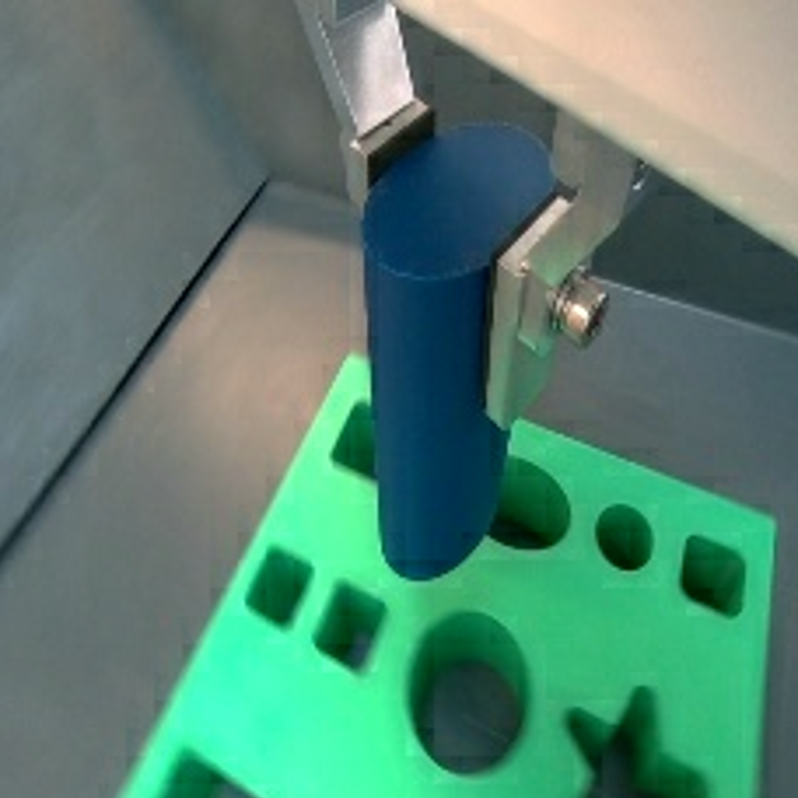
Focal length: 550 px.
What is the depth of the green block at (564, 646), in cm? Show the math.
Real span ≈ 24.4 cm
Endpoints: (210, 625), (765, 659)
Span in the image = sqrt((765 - 210)^2 + (659 - 625)^2) = 556 px
Distance = focal length * real span / span in the image = 550 * 24.4 / 556 = 24.1 cm
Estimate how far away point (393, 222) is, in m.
0.12
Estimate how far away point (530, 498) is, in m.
0.29
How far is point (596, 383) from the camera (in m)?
0.36
